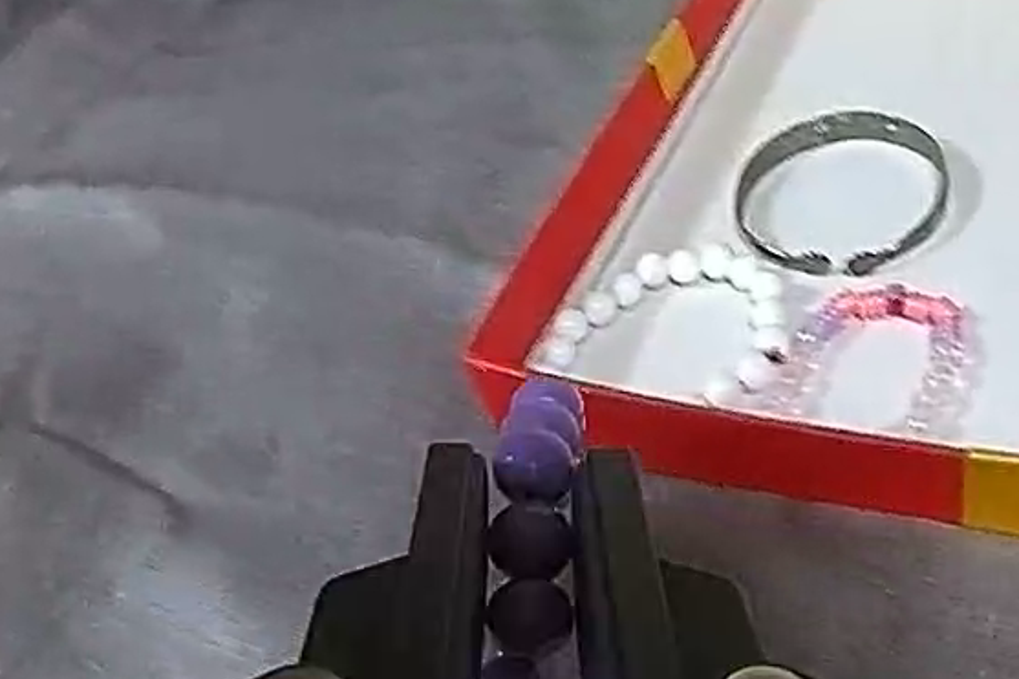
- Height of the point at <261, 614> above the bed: 0.00 m
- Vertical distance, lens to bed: 0.21 m
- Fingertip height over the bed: 0.10 m
